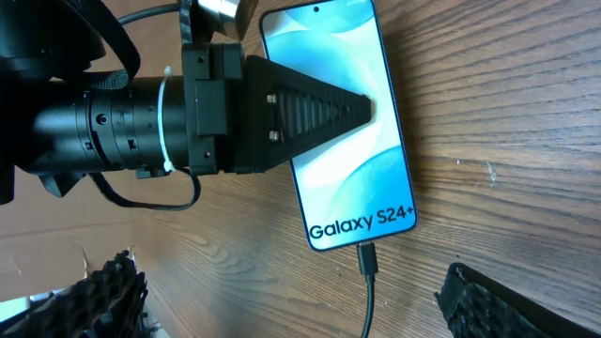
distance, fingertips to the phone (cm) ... 15
